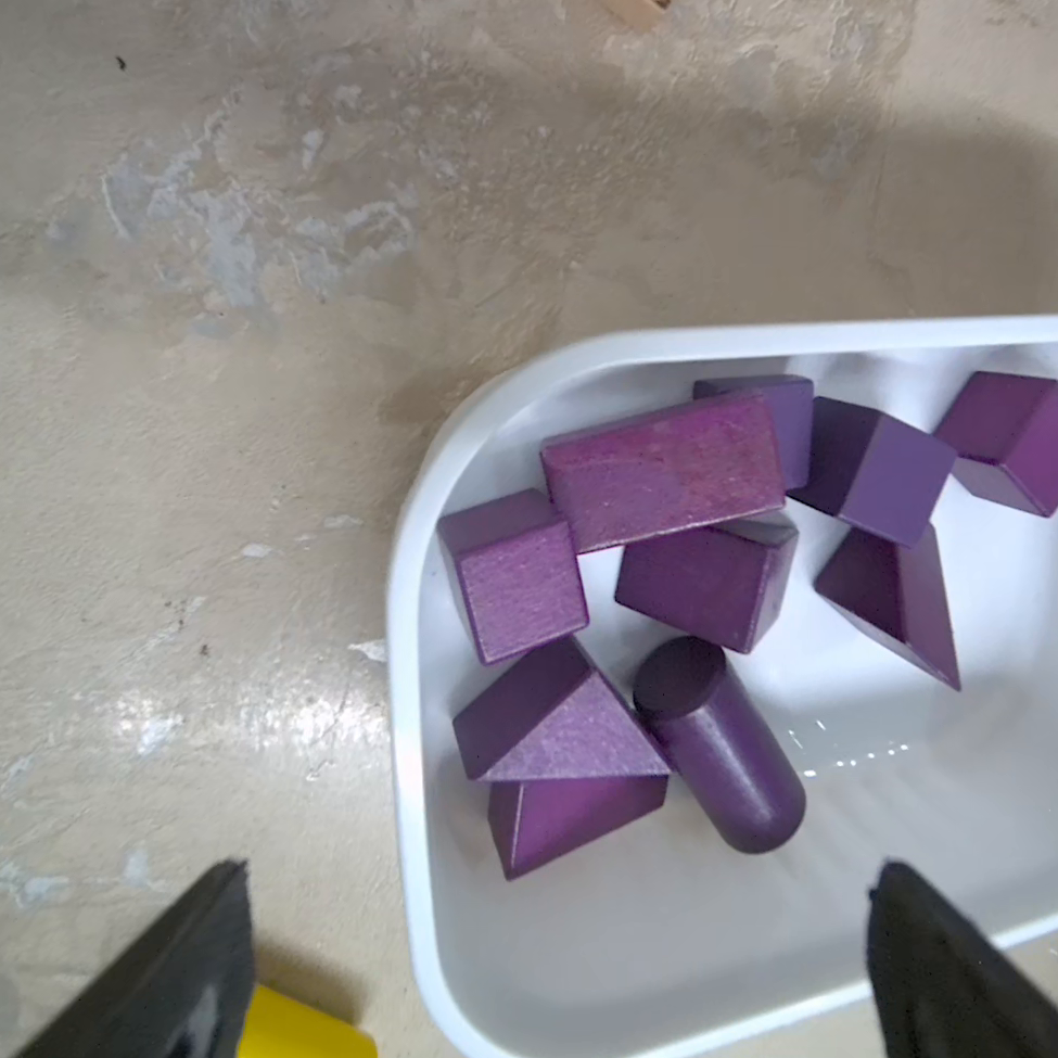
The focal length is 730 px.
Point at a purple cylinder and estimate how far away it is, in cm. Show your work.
Pixel: (718, 742)
Edges: (658, 647), (781, 844)
Span in pixels = √((781 - 658)² + (844 - 647)²) = 232 px
Actual span ≈ 6.6 cm
Distance = focal length × actual span / span in pixels = 730 × 6.6 / 232 = 20.8 cm
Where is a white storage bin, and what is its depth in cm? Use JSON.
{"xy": [1036, 784], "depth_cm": 25.1}
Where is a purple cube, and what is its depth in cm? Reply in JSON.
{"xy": [1022, 435], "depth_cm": 20.8}
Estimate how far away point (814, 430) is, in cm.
21.0
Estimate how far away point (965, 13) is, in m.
0.209
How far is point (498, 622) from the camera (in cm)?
17.5
